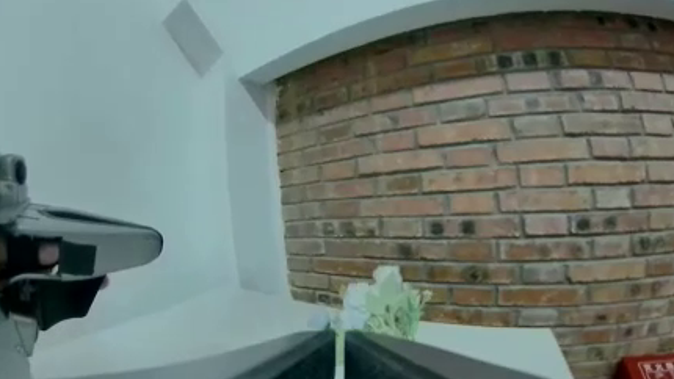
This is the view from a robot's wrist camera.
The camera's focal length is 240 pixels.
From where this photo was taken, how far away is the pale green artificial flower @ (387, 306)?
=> 32.2 centimetres.
